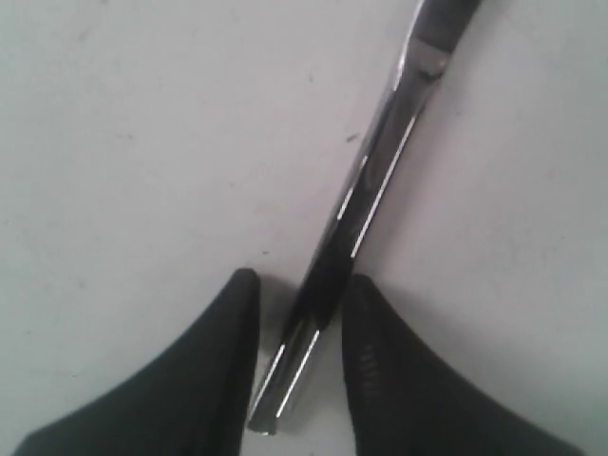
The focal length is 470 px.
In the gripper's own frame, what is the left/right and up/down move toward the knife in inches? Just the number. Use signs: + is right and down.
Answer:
(+1, -3)
